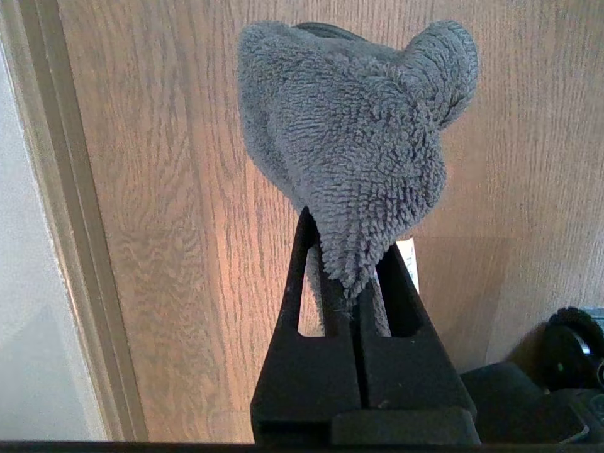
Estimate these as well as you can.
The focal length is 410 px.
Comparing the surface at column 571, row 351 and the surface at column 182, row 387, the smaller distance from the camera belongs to the surface at column 571, row 351.
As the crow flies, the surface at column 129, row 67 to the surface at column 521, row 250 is 49.4 cm.
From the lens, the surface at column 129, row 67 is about 42.3 cm away.
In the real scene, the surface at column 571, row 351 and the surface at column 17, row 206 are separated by 61.0 cm, point to point.
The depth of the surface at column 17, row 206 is 38.6 cm.
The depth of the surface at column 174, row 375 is 57.7 cm.
